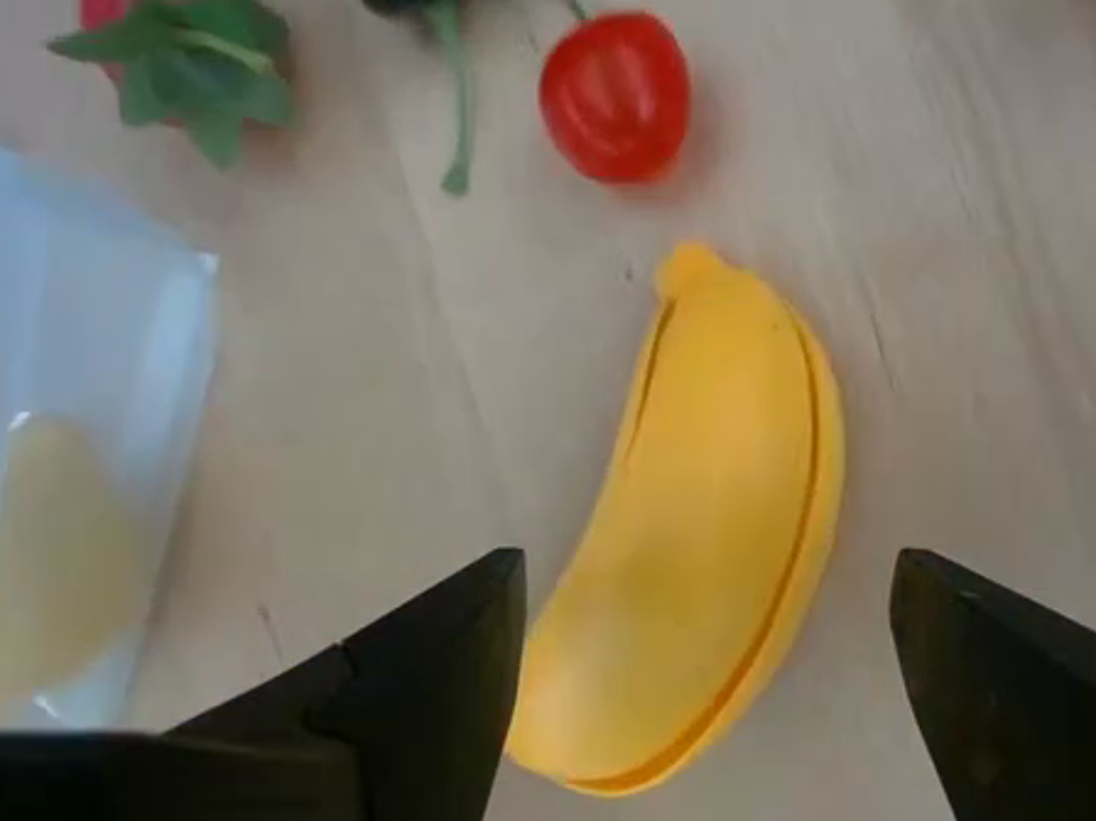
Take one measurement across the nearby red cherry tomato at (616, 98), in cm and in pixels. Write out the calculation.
Real size: about 2.4 cm
Edge pixels: (540, 98), (690, 98)
Apparent size = 690 - 540 = 150 px
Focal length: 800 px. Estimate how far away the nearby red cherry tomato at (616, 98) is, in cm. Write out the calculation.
Distance from the camera = focal length * real size / apparent size = 800 * 2.4 / 150 = 12.8 cm
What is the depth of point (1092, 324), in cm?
11.7
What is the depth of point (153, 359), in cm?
16.6
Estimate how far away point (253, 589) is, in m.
0.171
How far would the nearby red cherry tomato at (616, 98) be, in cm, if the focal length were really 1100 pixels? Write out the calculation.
Distance from the camera = focal length * real size / apparent size = 1100 * 2.4 / 150 = 17.6 cm
